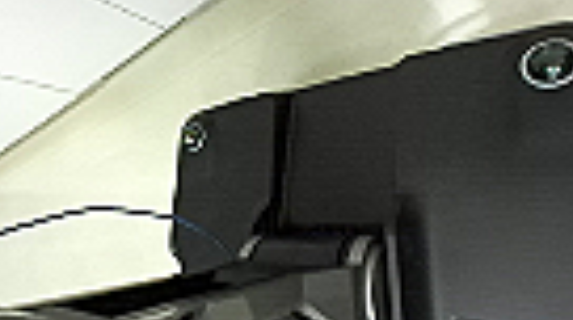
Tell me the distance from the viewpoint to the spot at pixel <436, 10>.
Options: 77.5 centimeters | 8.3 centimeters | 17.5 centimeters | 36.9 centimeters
77.5 centimeters
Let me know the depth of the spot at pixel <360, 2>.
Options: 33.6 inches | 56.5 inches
33.6 inches
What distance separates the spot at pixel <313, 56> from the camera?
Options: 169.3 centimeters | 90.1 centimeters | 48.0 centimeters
90.1 centimeters
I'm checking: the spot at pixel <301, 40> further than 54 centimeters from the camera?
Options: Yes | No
Yes
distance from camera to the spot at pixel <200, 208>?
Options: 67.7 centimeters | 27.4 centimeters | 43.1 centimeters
67.7 centimeters
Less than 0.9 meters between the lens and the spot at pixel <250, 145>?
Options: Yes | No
Yes
